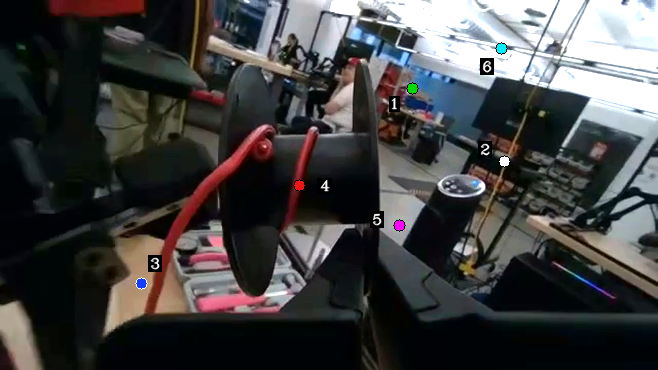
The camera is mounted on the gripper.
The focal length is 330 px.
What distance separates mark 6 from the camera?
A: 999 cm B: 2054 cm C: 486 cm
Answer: C
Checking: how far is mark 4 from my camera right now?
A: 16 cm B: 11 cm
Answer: B
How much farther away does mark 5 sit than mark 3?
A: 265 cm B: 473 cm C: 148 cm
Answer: A
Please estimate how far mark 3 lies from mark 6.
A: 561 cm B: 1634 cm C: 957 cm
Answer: A
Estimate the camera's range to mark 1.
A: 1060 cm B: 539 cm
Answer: B
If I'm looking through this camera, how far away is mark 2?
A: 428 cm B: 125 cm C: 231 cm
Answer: C
